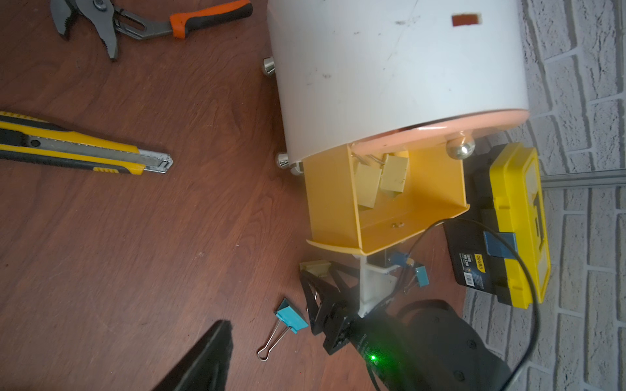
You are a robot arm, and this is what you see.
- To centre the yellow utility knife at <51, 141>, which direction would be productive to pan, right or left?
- Left
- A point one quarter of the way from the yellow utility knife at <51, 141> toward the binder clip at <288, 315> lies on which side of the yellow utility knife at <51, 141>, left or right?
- Right
